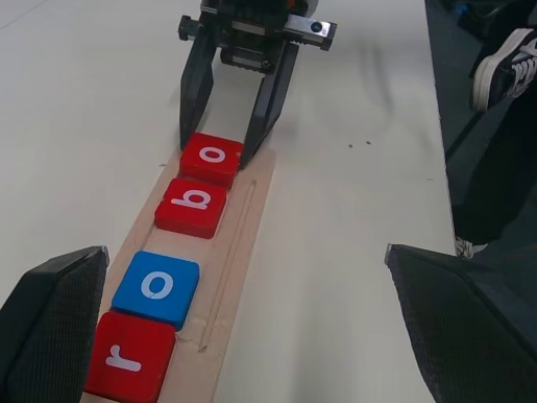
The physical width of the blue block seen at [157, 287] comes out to 0.032 m.
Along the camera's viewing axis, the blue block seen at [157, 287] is 0.177 m out.
